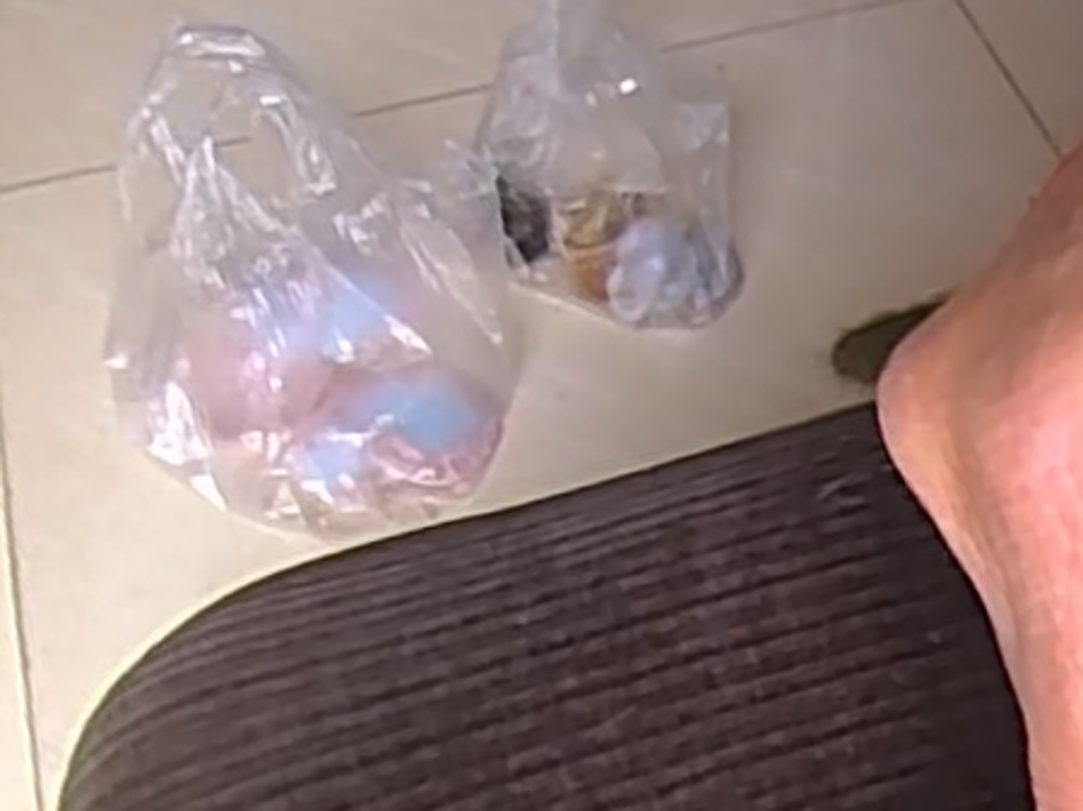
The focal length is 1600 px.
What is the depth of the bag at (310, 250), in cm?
73.2
